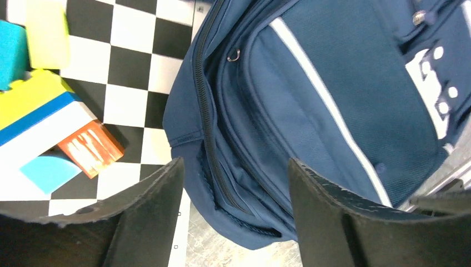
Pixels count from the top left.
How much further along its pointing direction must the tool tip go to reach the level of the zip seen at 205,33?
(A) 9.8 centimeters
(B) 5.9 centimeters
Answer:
(A) 9.8 centimeters
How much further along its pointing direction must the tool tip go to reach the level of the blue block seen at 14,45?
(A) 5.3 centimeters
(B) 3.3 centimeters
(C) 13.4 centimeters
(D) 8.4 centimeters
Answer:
(D) 8.4 centimeters
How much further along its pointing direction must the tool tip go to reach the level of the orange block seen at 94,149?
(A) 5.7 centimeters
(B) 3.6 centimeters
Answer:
(B) 3.6 centimeters
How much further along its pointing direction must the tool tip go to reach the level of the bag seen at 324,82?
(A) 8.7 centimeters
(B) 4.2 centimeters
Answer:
(A) 8.7 centimeters
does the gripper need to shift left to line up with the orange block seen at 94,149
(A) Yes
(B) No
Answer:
(A) Yes
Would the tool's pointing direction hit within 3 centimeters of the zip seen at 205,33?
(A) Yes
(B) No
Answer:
(B) No
